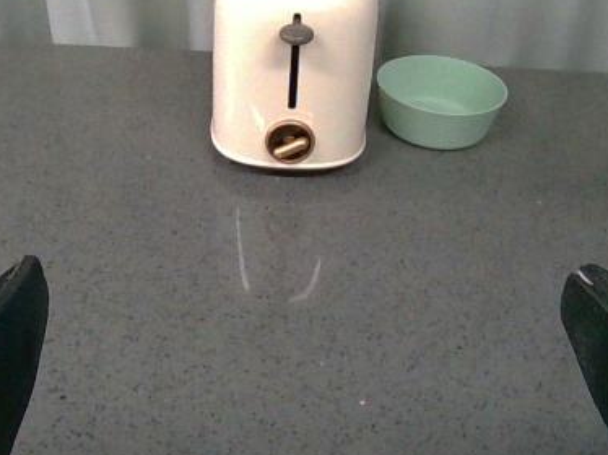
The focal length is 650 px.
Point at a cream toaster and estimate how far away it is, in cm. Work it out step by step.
Position in the image: (295, 28)
Endpoints: (213, 42), (373, 49)
Apparent size = sqrt((373 - 213)^2 + (49 - 42)^2) = 160 px
Physical size: about 12.3 cm
Distance from the camera = focal length * physical size / apparent size = 650 * 12.3 / 160 = 50.0 cm
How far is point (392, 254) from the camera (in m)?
0.475
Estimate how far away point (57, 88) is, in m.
0.699
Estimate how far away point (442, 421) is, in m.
0.355
